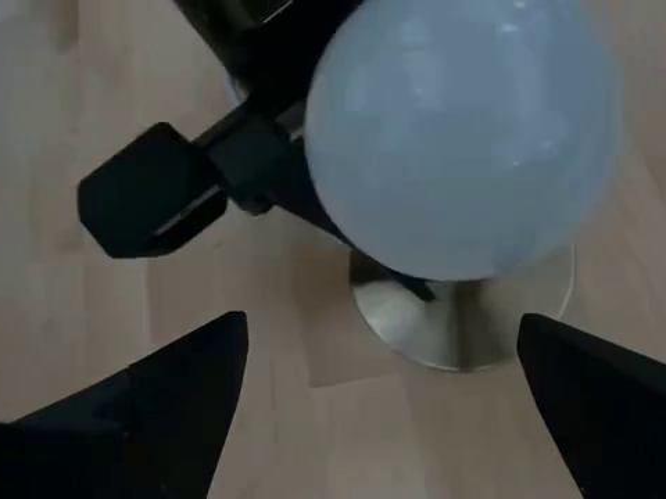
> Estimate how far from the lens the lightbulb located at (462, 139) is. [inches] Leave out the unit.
3.3
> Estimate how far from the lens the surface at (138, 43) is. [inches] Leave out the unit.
12.2
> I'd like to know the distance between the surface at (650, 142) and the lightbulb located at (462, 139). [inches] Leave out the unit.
6.8
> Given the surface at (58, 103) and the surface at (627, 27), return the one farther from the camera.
surface at (58, 103)
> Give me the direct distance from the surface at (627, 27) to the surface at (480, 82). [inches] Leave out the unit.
7.8
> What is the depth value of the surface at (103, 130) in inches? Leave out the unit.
11.7
